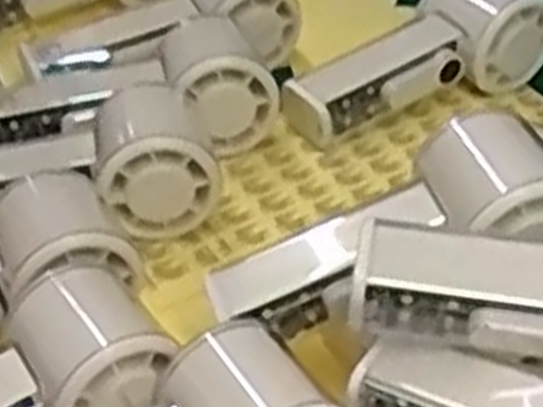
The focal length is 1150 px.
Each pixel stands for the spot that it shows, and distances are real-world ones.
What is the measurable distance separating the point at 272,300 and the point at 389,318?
0.057 m

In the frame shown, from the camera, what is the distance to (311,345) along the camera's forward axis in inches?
18.76

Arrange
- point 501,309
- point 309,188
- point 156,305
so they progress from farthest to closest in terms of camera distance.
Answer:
point 309,188 → point 156,305 → point 501,309

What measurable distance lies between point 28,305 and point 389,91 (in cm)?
25.2

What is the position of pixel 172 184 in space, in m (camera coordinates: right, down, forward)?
(-0.046, -0.009, 0.536)

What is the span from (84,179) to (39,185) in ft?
0.073

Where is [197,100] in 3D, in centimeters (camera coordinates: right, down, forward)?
(-3.7, -5.2, 57.8)

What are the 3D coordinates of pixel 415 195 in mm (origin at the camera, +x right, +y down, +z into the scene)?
(59, -3, 476)

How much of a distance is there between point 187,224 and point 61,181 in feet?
0.224

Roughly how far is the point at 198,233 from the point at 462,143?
0.500 ft

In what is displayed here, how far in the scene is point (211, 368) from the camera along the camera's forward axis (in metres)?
0.436

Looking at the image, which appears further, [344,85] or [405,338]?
[344,85]

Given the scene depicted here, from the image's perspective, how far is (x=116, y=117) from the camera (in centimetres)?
56.7

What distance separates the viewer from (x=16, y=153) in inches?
21.80

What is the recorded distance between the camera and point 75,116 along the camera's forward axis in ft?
1.885

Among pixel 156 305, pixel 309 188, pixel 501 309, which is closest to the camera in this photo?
pixel 501 309

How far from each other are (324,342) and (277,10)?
23.7 centimetres

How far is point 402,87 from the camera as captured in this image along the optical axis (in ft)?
2.044

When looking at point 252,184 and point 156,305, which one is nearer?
point 156,305

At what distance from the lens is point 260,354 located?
46.1 cm

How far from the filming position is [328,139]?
23.77 inches

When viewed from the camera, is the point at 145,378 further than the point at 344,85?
No

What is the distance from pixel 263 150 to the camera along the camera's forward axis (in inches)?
23.84
